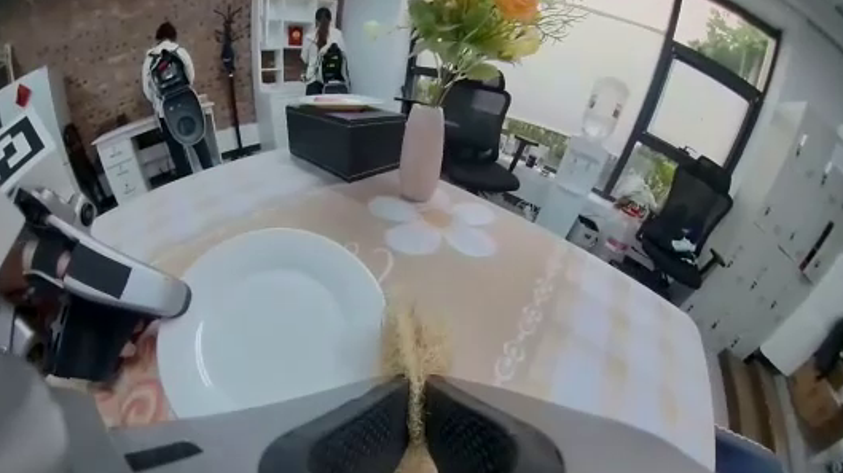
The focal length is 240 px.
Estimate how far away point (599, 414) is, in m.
0.137
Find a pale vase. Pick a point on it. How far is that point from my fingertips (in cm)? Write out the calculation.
Where the fingertips would meet: at (405, 372), depth ≈ 10.7 cm
Pale vase: at (424, 126), depth ≈ 27.4 cm
Forward = object depth − fingertip depth = 27.4 − 10.7 = 16.7 cm
Right of the fingertips ≈ 1.2 cm
Down from the fingertips ≈ -21.7 cm
Distance = √(forward² + right² + down²) = √(16.7² + 1.2² + (-21.7)²) = 27.4 cm
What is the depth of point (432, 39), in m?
0.175
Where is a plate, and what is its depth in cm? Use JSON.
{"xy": [279, 320], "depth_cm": 14.8}
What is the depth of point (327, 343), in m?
0.149
